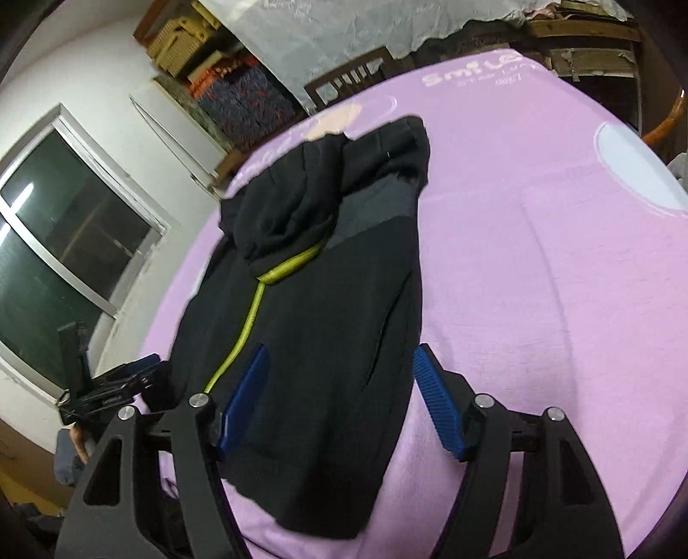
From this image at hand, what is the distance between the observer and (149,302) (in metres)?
1.079

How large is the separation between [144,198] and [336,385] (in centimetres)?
150.7

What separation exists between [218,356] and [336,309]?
157mm

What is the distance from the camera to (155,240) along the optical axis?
47.35 inches

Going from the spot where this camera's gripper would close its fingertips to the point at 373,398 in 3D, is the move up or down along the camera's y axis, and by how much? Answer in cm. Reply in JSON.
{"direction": "down", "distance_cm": 3.7}

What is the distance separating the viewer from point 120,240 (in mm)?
1031

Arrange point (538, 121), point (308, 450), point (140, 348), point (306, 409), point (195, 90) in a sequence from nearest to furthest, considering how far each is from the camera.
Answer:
1. point (308, 450)
2. point (306, 409)
3. point (538, 121)
4. point (140, 348)
5. point (195, 90)

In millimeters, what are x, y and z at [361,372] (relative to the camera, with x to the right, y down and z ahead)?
(14, 59, 169)

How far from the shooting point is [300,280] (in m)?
0.275

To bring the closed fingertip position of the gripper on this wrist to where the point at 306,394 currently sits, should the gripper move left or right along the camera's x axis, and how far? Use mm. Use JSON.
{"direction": "left", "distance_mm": 26}

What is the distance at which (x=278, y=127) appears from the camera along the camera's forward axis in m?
1.365

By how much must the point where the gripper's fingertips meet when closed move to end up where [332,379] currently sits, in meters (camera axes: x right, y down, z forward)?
(-0.007, 0.032, 0.051)

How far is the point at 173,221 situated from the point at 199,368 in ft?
4.281

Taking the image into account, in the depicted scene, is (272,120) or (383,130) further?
(272,120)

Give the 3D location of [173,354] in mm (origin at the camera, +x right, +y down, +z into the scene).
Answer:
(-246, 106, 324)

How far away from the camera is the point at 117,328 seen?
0.923 m

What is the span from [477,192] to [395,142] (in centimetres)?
12.2

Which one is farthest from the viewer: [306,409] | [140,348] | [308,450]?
[140,348]

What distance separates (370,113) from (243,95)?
119.2 centimetres

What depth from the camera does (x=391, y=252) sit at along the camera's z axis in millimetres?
209

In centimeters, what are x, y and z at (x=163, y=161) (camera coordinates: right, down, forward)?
(-100.9, -69.0, 114.8)

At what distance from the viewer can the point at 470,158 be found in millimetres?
257

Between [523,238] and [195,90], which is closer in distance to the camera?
[523,238]

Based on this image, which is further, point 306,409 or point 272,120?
point 272,120

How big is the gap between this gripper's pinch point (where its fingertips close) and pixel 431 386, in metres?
0.050

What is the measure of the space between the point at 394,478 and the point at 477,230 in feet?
0.643

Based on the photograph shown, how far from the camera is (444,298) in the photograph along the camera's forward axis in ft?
0.591
